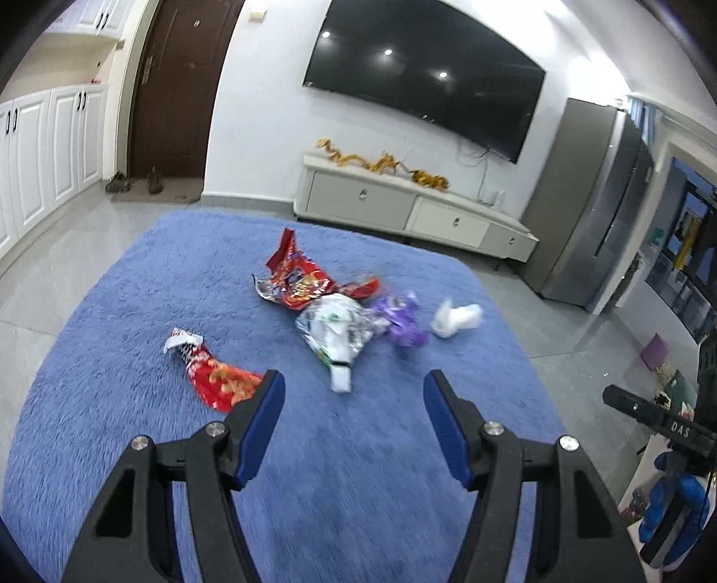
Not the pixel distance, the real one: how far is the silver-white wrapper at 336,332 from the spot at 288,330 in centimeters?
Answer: 5.9 cm
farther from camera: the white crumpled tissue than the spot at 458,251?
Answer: no
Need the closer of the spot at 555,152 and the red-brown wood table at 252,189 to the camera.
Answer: red-brown wood table not visible
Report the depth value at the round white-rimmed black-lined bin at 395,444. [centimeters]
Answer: not in this picture
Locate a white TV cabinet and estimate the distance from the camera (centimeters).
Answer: 403,206, 149.1 cm
